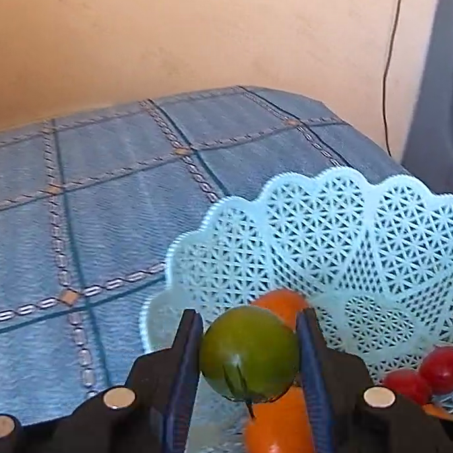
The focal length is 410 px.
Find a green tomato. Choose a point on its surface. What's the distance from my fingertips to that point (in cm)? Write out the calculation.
Where the fingertips would meet: pixel (247, 323), depth ≈ 13.1 cm
Green tomato: pixel (247, 357), depth ≈ 10.1 cm
Ahead = object depth - fingertip depth = 10.1 - 13.1 = -3.0 cm
Right of the fingertips ≈ 0.0 cm
Down from the fingertips ≈ 0.2 cm
Straight-line distance = √(ahead² + right² + down²) = √((-3.0)² + 0.0² + 0.2²) = 3.0 cm
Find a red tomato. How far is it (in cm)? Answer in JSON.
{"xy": [445, 369], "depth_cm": 18.6}
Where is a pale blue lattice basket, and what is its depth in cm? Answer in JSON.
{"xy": [386, 259], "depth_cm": 25.8}
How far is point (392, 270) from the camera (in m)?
0.256
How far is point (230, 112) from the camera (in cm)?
45.7
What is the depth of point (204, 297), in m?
0.221
